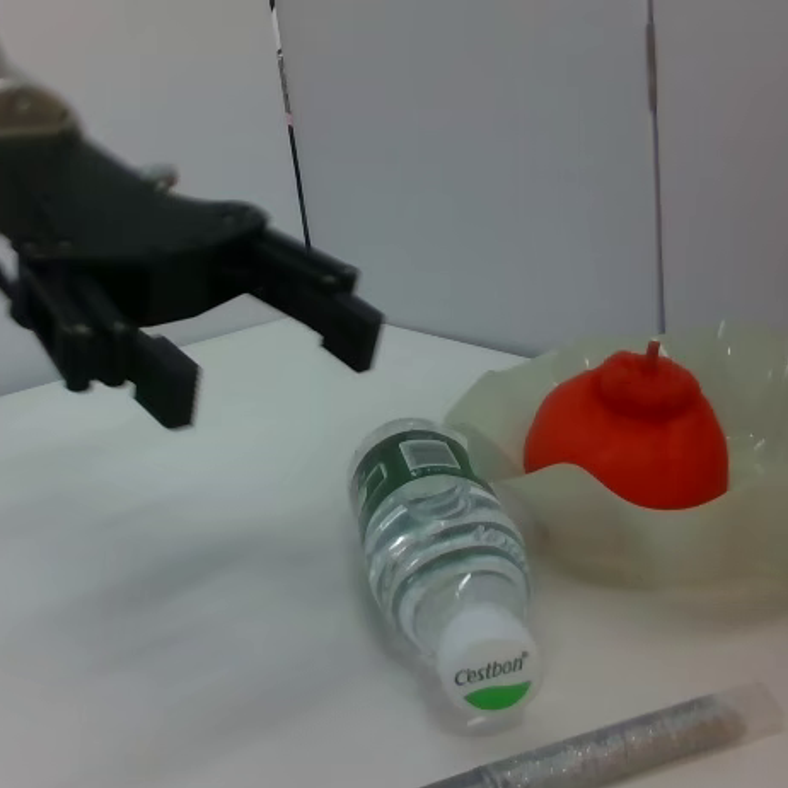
(1) Suppose someone pokes the fruit plate at pixel (759, 376) so it slides left in the picture; does it go toward the centre or away from the centre of the frame?
Solution: toward the centre
(2) To move the fruit plate at pixel (759, 376) farther from the frame's centre, would a left or right pan of the camera help?
Solution: left
